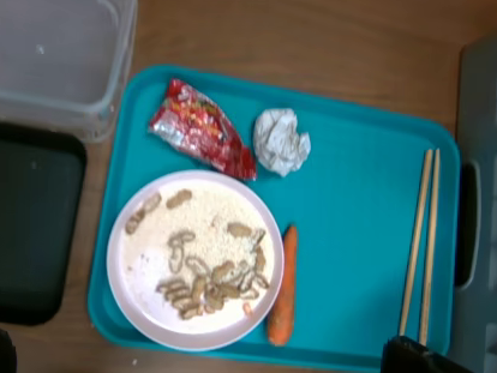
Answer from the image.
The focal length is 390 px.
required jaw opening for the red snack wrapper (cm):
5.6
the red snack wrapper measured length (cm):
11.8
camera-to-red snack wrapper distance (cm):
42.2
